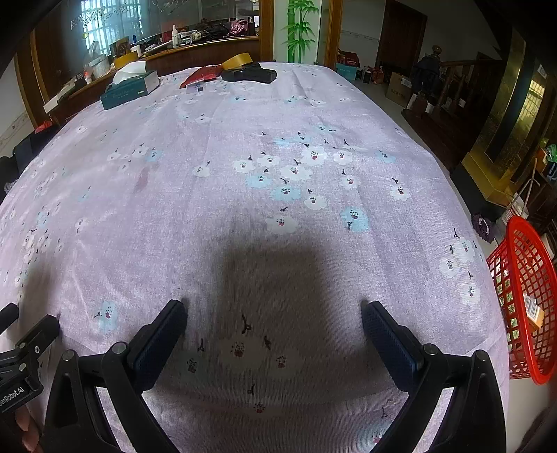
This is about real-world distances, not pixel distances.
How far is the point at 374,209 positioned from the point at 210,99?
30.8 centimetres

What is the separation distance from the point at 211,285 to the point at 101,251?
0.345 feet

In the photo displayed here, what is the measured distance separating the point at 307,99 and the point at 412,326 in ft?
1.07

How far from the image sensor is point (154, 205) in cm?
15.6

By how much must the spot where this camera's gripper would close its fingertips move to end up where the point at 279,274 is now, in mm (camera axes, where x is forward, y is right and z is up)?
(-4, 2, 17)

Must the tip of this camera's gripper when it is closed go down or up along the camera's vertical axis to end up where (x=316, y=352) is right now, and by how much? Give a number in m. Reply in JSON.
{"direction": "down", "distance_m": 0.022}

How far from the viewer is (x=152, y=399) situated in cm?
8.0

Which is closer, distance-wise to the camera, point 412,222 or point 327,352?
point 327,352

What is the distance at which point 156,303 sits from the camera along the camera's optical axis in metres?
0.11

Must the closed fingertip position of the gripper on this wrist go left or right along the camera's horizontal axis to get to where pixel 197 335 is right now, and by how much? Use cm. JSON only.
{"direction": "left", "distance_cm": 4.4}

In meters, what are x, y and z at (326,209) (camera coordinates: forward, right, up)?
(0.152, 0.038, 0.023)

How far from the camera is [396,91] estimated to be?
87.87 inches

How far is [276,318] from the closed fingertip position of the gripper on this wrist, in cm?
1.9

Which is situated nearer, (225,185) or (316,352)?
(316,352)

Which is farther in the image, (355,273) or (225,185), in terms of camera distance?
(225,185)

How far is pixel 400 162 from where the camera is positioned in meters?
0.18

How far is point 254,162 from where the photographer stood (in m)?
0.18

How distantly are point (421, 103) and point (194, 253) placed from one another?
3277 millimetres

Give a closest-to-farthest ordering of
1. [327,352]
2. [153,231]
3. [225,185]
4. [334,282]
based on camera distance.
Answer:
[327,352], [334,282], [153,231], [225,185]

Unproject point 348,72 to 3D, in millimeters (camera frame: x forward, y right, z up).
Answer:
(2755, 1313, 2977)

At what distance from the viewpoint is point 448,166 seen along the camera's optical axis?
4.902ft

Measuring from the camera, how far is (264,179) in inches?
6.72

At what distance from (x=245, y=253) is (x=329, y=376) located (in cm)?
8.8

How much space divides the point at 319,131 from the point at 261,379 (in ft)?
0.79

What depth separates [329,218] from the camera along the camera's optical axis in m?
0.15

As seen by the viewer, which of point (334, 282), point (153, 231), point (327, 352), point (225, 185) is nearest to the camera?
point (327, 352)

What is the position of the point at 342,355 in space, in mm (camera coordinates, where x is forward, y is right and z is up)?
(98, 36, -61)
